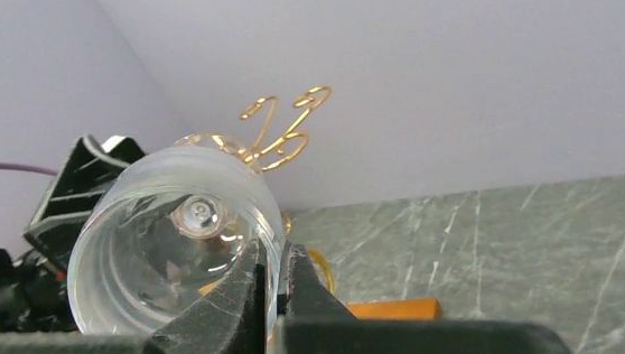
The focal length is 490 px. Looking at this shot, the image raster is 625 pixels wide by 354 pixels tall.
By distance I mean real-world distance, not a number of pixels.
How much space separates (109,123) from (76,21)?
19.3 cm

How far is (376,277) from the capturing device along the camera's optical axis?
30.00 inches

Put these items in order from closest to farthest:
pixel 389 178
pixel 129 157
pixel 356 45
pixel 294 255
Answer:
1. pixel 294 255
2. pixel 129 157
3. pixel 356 45
4. pixel 389 178

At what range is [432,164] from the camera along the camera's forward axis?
0.830 metres

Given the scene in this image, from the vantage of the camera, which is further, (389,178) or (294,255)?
(389,178)

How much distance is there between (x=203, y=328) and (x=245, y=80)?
2.788ft

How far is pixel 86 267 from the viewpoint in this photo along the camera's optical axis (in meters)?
0.137

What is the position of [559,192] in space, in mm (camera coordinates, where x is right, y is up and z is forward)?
(361, -23, 719)

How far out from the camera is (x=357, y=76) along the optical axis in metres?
0.788

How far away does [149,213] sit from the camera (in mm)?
148

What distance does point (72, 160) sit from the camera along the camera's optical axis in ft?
0.904

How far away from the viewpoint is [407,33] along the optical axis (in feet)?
2.314

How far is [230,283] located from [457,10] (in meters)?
0.635

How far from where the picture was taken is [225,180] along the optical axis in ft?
0.485

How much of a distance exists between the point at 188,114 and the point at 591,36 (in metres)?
0.743

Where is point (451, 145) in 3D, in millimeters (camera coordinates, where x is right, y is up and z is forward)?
(223, 51, 790)

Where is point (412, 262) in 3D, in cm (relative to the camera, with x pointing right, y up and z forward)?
(15.4, -13.2, 74.8)

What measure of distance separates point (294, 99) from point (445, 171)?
29.2 centimetres

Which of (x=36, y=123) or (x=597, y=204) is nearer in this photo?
(x=597, y=204)

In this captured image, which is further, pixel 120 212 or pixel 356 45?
pixel 356 45

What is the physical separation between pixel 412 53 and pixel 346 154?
0.242 m

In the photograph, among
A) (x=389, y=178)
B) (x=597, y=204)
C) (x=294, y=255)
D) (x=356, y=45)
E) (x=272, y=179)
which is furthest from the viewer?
(x=272, y=179)

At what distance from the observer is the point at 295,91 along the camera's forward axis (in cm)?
86.6
